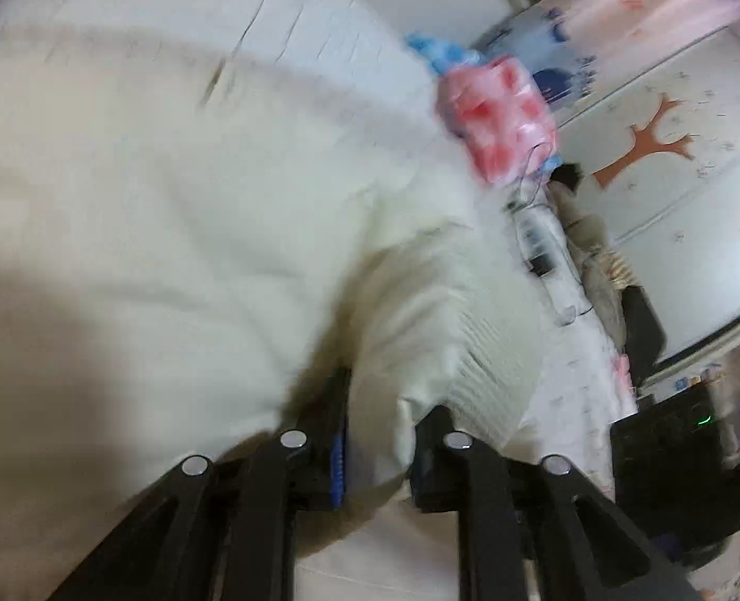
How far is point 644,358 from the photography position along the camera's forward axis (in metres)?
0.88

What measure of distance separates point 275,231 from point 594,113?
1.59 metres

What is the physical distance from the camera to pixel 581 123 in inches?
42.45

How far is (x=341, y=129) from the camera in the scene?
0.27 m

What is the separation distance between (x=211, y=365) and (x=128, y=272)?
2.12 inches

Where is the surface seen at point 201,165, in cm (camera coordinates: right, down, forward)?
(-9.6, -7.7, 15.6)

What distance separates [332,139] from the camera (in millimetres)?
248

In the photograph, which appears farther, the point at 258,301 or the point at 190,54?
the point at 190,54

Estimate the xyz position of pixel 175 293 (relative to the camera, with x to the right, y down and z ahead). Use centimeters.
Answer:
(-8.2, -0.3, 11.9)

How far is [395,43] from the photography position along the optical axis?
43.9 cm

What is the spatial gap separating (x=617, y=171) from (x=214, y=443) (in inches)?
61.79

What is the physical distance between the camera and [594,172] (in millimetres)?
1089

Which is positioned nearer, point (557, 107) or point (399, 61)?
point (399, 61)

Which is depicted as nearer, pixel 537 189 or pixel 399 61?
pixel 399 61

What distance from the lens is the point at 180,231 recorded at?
0.434ft

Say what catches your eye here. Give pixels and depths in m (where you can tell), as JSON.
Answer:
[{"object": "cream garment", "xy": [216, 201], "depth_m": 0.153}, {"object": "bed", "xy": [572, 385]}]

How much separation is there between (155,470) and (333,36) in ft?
1.57

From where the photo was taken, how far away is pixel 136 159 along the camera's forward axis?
130 millimetres
